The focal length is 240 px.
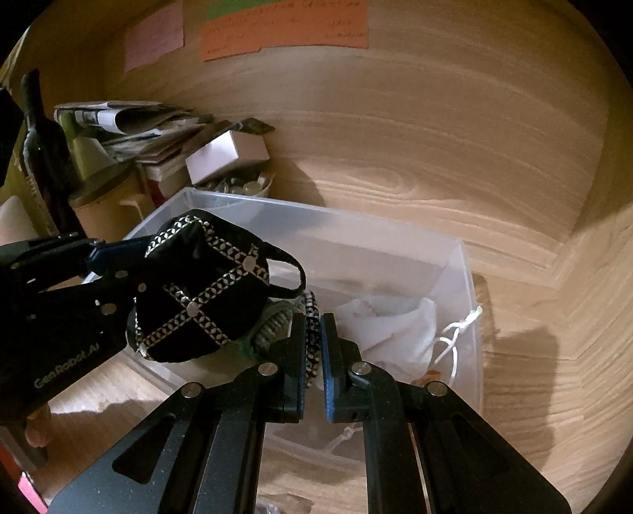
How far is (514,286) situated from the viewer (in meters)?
0.22

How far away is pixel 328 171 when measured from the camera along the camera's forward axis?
277mm

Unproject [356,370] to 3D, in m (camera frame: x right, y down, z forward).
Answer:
(0.016, 0.036, 0.076)

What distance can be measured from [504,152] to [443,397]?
263 mm

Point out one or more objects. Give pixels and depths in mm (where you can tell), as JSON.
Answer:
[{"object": "dark bottle", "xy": [44, 158]}, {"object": "white drawstring pouch", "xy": [396, 324], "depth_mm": 113}, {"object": "black-and-white braided ring", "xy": [313, 336]}]

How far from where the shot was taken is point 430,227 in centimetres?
27.8

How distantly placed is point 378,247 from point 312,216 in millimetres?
58

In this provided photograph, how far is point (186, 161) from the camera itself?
237mm

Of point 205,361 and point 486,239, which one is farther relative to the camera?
point 486,239

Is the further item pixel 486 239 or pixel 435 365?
pixel 486 239

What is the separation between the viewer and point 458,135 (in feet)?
0.64

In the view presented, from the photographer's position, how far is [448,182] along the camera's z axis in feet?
0.77

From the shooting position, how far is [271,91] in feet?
0.75

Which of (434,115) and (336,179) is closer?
(434,115)

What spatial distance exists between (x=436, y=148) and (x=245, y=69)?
0.772ft

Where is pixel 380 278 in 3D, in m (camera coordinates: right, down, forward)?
(0.063, 0.014, 0.210)

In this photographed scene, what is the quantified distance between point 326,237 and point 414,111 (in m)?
0.16

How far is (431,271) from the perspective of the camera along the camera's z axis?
18.4 centimetres
